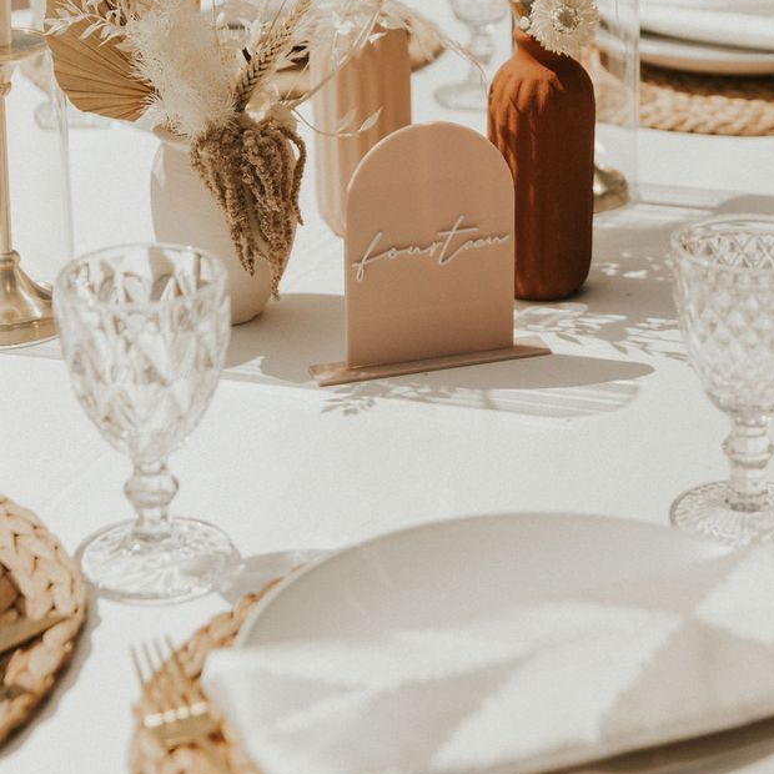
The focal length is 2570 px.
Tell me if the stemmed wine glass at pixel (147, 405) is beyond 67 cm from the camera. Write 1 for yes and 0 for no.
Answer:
1
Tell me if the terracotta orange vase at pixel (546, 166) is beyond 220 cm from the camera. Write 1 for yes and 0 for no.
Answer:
0
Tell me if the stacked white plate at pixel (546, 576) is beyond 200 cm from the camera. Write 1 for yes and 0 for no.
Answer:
0
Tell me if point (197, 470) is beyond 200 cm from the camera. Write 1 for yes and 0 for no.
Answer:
0
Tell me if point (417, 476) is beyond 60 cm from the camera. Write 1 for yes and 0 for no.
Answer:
1
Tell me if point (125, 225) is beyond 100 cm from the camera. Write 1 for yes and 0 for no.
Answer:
1
